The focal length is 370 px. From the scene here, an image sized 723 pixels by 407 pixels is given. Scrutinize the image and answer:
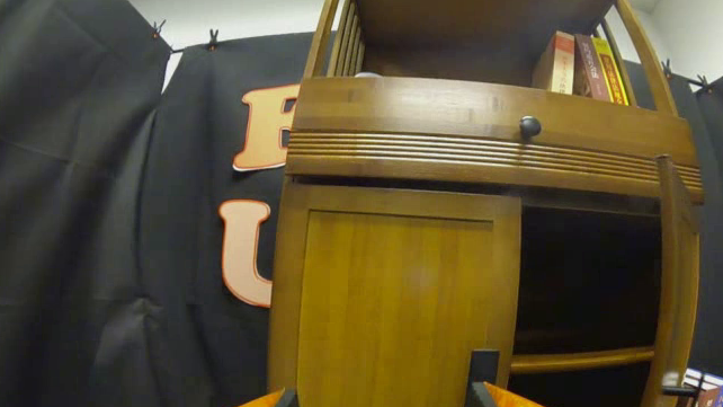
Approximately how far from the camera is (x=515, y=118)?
0.40 m

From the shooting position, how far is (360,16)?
0.76 m

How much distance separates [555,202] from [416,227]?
0.17 meters

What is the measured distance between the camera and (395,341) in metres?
0.37

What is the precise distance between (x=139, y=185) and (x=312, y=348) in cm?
84.1

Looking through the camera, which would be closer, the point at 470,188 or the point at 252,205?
the point at 470,188

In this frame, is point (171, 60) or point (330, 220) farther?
point (171, 60)

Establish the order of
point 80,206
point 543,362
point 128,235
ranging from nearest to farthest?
1. point 543,362
2. point 80,206
3. point 128,235

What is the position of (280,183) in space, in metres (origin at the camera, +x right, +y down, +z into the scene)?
(-0.214, -0.063, 0.942)

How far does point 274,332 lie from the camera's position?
0.38m

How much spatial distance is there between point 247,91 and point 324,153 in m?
0.78

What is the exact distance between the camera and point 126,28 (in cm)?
81.0

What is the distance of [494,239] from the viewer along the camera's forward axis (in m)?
0.38

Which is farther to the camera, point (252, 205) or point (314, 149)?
point (252, 205)

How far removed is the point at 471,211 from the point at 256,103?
2.787 ft

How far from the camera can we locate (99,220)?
2.552ft

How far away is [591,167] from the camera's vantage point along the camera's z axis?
0.37 metres

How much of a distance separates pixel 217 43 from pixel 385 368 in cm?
129.0

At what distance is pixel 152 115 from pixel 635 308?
1.36 meters

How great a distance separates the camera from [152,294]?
87.1cm

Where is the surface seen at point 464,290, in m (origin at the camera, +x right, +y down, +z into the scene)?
(0.113, 0.107, 0.373)

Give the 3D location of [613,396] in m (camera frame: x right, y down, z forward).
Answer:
(0.454, 0.386, 0.442)

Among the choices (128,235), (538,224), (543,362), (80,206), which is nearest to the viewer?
(543,362)
